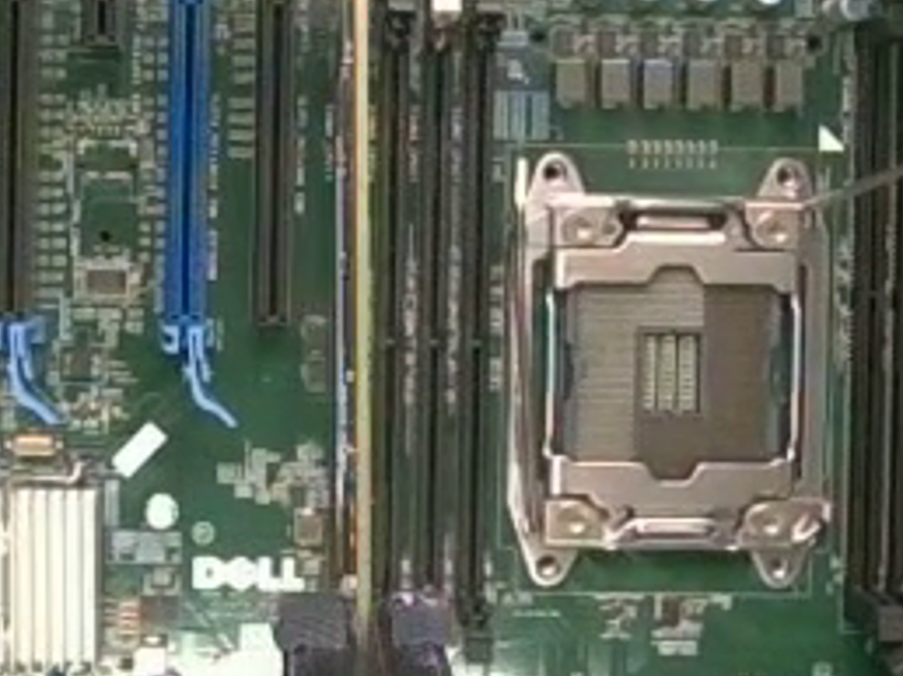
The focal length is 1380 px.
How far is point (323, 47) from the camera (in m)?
0.33
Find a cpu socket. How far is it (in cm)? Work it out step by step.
Location: (670, 316)
Edge pixels: (668, 201), (668, 548)
Size in the image = 548 - 201 = 347 px
Physical size ≈ 8.2 cm
Depth = focal length × physical size / size in the image = 1380 × 8.2 / 347 = 32.6 cm
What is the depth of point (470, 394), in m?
0.33
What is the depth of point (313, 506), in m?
0.33
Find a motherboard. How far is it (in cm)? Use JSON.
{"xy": [460, 187], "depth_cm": 32.9}
